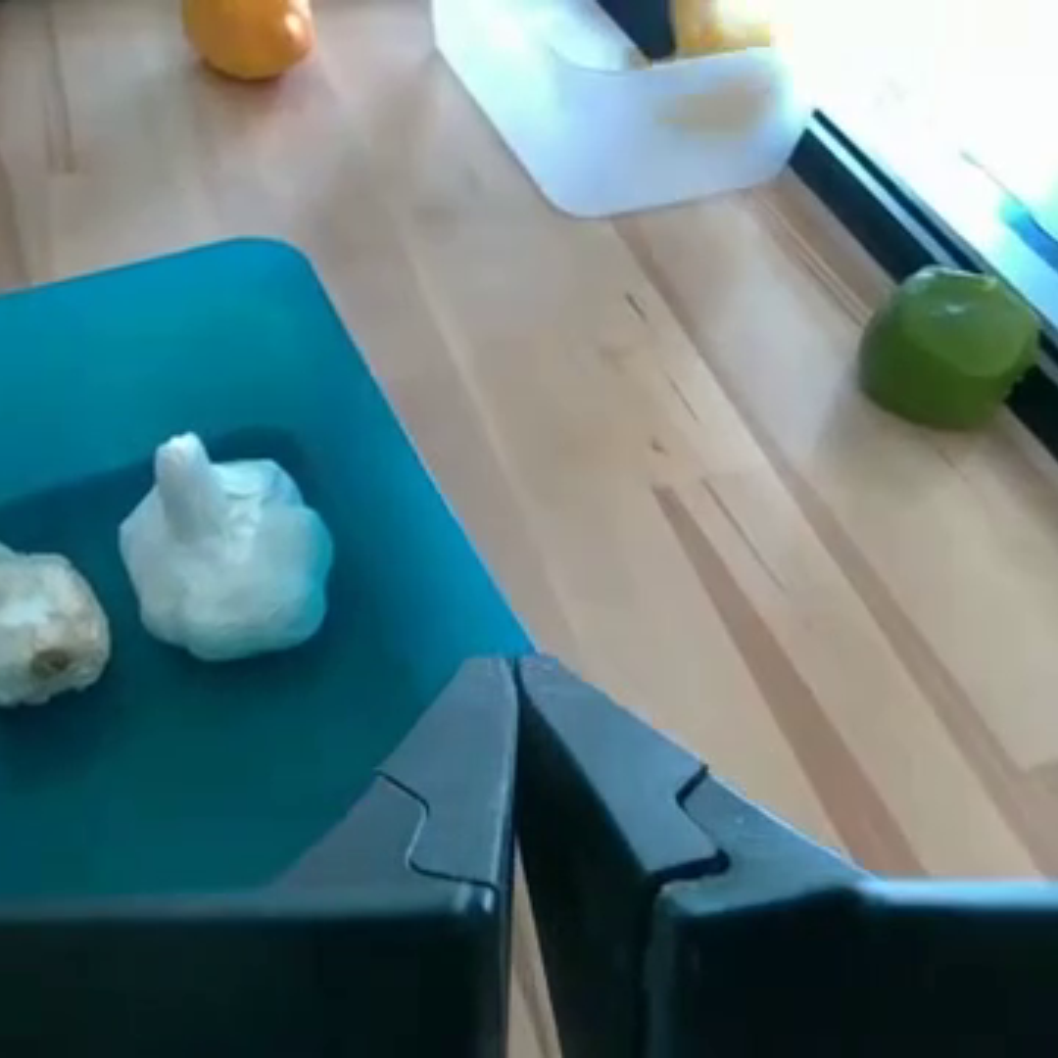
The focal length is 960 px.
[request] If a marble started at the garlic bulb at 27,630 and rolled straight toward the right edge of the photo, would it cross the photo's centre line?
[reply] yes
[request] To keep the green fruit at 950,339 from colliding with the garlic bulb, which sideways direction in the image should it not be moved, left or right?
[reply] left
